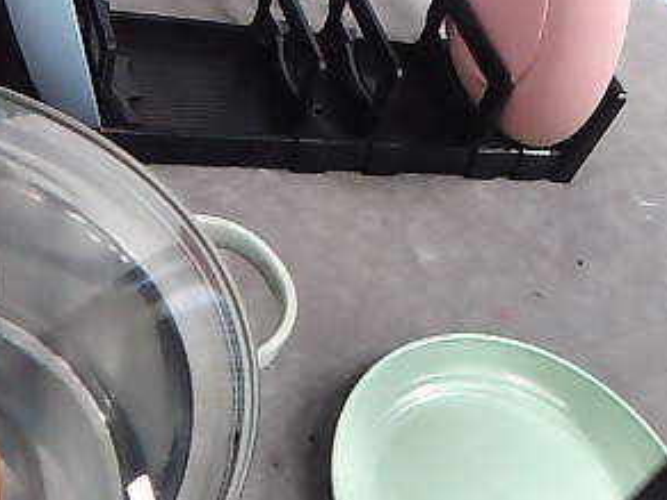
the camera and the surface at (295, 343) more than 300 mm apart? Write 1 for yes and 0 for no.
1
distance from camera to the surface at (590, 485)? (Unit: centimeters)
The camera is 54.7 cm from the surface at (590, 485).
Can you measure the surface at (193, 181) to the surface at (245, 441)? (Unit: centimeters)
They're about 30.4 cm apart.
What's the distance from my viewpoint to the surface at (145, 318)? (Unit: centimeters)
38.5 cm, roughly.
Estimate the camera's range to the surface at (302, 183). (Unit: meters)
I'd say 0.638 m.
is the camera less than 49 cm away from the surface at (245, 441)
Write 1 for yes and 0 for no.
1
